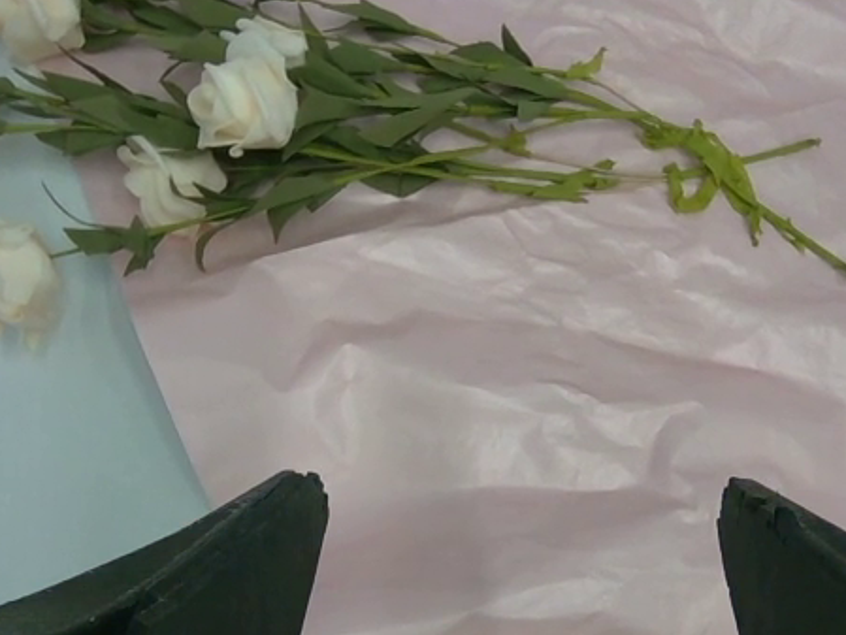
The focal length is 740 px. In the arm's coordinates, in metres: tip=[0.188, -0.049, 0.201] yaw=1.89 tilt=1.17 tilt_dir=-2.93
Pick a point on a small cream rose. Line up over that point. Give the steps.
Small cream rose: at (2, 279)
Going straight down, the gripper lands at: (425, 555)
Gap right in the picture ≈ -0.162 m
Gap up in the picture ≈ 0.094 m
Picture right, in the arm's axes = (cos(yaw), sin(yaw)) = (cos(1.89), sin(1.89)) = (-0.314, 0.949)
Picture up, in the arm's axes = (-sin(yaw), cos(yaw)) = (-0.949, -0.314)
Move = gap right · picture right + gap up · picture up = -0.162 · (-0.314, 0.949) + 0.094 · (-0.949, -0.314) = (-0.038, -0.183) m
Goal = tip + move = (0.188, -0.049) + (-0.038, -0.183) = (0.150, -0.232) m
Distance to move = √((-0.038)² + (-0.183)²) = 0.187 m
Already lined up (within 0.02 m)? 0.187 ≥ 0.02, so no
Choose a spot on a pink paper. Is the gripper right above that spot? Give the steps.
Pink paper: at (526, 392)
Going straight down, the gripper lands at: (425, 555)
Gap right in the picture ≈ 0.045 m
Gap up in the picture ≈ 0.076 m
Picture right, in the arm's axes = (cos(yaw), sin(yaw)) = (cos(1.89), sin(1.89)) = (-0.314, 0.949)
Picture up, in the arm's axes = (-sin(yaw), cos(yaw)) = (-0.949, -0.314)
Move = gap right · picture right + gap up · picture up = 0.045 · (-0.314, 0.949) + 0.076 · (-0.949, -0.314) = (-0.086, 0.019) m
Goal = tip + move = (0.188, -0.049) + (-0.086, 0.019) = (0.102, -0.030) m
Distance to move = √((-0.086)² + 0.019²) = 0.088 m
Lined up (within 0.02 m)? 0.088 ≥ 0.02, so no
